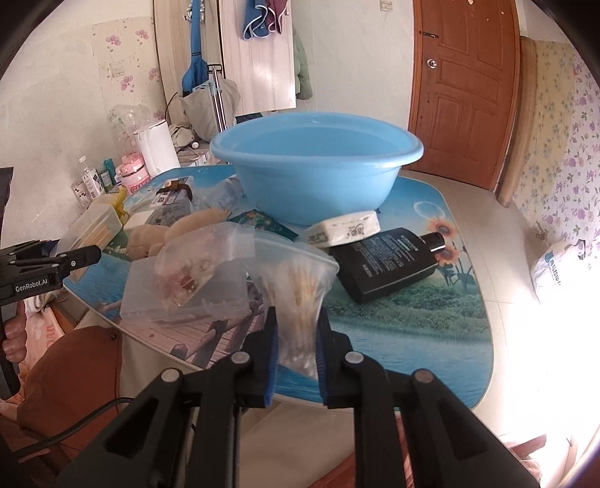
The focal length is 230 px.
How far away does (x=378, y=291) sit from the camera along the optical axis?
169mm

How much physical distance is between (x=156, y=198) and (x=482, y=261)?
130.5 centimetres

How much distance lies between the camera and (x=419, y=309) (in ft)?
0.570

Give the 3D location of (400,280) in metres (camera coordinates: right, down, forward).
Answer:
(0.083, 0.022, 0.173)

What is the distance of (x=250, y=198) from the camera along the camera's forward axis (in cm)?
26.6

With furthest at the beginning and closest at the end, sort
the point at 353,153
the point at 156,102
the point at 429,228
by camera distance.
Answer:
the point at 156,102
the point at 353,153
the point at 429,228

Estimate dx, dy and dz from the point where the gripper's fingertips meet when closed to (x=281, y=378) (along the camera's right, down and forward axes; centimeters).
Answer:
(-1.2, 4.9, 1.1)

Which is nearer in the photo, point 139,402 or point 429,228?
point 139,402

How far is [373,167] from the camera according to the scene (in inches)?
6.57

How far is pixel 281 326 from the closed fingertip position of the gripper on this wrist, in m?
0.017

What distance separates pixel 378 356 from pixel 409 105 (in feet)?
5.620

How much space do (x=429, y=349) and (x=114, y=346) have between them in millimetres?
317

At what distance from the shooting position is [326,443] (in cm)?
12.3

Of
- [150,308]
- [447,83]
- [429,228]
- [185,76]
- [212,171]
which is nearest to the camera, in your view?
[150,308]

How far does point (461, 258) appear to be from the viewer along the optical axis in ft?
0.696

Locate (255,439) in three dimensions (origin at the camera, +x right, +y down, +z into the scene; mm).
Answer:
(-31, 140, 129)

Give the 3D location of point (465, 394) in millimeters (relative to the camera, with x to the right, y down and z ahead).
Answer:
(125, 105, 112)

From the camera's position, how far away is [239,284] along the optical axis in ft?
0.520

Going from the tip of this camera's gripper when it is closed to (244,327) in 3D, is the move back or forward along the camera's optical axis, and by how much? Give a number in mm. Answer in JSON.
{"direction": "forward", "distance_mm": 42}

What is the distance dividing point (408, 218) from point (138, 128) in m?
1.177

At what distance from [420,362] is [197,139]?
3.937 feet

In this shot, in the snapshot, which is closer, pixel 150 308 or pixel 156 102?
pixel 150 308

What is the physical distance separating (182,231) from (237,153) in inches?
3.44

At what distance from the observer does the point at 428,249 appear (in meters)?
0.190

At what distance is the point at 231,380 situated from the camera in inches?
2.57

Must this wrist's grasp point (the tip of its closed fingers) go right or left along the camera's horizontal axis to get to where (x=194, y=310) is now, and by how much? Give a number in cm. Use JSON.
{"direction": "left", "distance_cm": 7.7}

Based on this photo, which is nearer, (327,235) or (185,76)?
(327,235)
